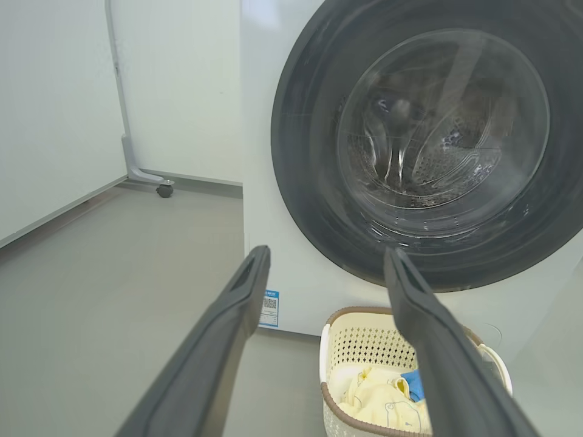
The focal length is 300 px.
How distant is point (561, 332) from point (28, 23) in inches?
63.71

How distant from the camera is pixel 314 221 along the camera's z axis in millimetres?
486

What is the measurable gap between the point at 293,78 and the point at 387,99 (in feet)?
0.48

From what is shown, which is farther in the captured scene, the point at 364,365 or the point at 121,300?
the point at 121,300

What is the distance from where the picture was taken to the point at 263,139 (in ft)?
1.53

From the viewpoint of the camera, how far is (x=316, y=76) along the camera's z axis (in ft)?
1.28

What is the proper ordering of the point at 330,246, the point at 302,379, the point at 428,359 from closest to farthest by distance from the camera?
the point at 428,359 < the point at 330,246 < the point at 302,379

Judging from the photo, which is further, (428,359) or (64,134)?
(64,134)

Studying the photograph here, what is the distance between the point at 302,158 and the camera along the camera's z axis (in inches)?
17.49

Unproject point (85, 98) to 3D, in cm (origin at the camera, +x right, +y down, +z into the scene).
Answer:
(-67.2, -39.4, 101.9)

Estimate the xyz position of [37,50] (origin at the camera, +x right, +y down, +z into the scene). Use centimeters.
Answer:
(-68.8, -45.5, 83.6)

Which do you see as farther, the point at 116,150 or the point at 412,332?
the point at 116,150

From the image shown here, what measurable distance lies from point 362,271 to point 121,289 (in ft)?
2.09

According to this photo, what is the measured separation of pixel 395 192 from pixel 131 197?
1.12 metres

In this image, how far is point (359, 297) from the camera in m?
0.58

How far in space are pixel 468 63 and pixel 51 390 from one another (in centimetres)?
87.5

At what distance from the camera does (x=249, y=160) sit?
0.49 metres

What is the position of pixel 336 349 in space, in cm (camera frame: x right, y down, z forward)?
(8.8, 26.4, 59.7)

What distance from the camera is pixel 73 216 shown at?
1113 millimetres

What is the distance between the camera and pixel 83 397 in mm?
567

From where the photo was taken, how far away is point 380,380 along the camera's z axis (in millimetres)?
543

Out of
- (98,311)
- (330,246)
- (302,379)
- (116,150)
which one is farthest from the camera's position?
(116,150)

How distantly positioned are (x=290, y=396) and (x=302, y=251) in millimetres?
275
